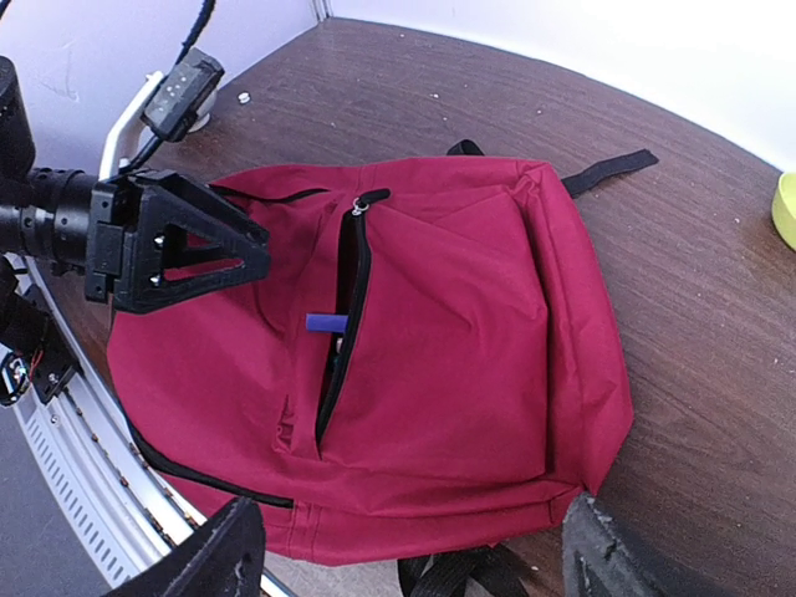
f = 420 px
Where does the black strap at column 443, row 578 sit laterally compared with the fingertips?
0.02 m to the right.
